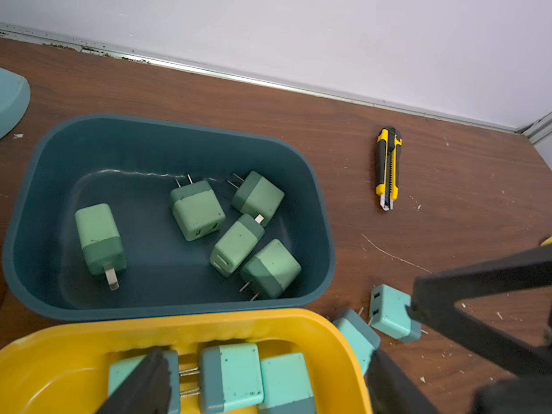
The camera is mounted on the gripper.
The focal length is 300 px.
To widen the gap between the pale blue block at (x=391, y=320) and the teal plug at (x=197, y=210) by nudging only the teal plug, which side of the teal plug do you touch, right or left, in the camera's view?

right

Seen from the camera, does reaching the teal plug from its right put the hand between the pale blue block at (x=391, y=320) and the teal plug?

yes

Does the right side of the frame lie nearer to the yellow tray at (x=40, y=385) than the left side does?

no

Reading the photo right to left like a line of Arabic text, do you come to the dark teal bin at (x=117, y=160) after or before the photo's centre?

after

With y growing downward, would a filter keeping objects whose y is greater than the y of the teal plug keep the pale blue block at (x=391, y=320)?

yes

